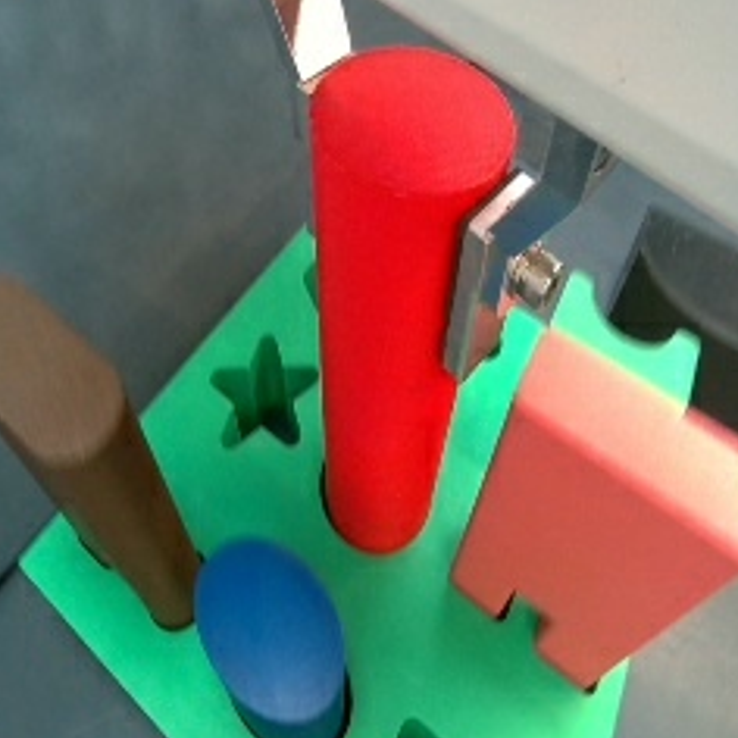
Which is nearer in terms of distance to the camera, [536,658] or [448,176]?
[448,176]

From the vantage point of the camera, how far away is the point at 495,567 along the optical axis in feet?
0.601

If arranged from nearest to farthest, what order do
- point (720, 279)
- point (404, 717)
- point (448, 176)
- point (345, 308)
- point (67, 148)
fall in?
1. point (448, 176)
2. point (345, 308)
3. point (404, 717)
4. point (67, 148)
5. point (720, 279)

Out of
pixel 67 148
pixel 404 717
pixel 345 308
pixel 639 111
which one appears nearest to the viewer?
pixel 639 111

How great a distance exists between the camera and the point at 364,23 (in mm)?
416

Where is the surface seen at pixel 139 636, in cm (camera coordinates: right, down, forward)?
(-9.2, 8.0, 19.3)

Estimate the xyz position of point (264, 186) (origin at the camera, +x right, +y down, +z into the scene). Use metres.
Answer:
(-0.074, -0.097, 0.348)

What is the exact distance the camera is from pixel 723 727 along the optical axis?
0.233 meters

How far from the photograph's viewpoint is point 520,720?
0.185 metres

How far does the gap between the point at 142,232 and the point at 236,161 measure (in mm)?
77

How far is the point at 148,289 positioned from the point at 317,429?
0.132 m

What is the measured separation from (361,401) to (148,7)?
0.262 meters

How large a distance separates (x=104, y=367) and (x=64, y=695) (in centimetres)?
16.5

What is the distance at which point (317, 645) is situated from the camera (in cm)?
14.5

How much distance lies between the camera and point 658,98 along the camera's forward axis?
6.0cm

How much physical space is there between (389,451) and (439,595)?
0.067 m

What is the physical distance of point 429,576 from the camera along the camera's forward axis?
0.210 metres

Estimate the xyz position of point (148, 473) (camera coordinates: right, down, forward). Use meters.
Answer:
(-0.065, 0.023, 0.143)

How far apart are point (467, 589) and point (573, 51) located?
17.3 cm

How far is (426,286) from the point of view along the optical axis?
0.410 ft

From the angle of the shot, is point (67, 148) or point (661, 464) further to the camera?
point (67, 148)

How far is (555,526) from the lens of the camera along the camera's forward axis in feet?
0.494

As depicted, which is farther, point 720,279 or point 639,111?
point 720,279
